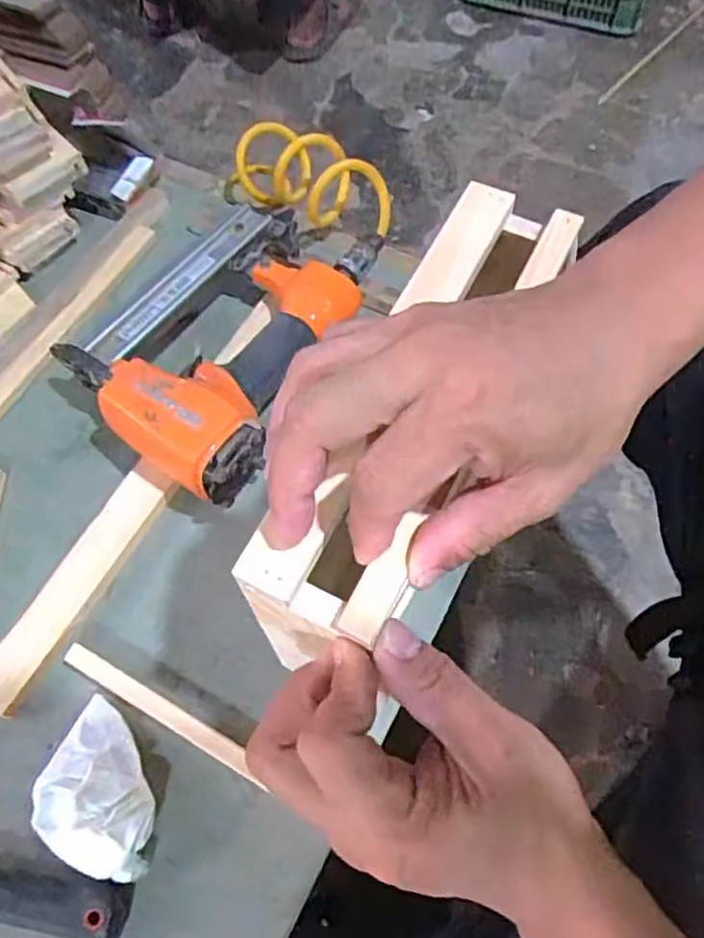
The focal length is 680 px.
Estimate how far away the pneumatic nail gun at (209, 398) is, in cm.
51.4
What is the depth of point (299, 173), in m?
0.554
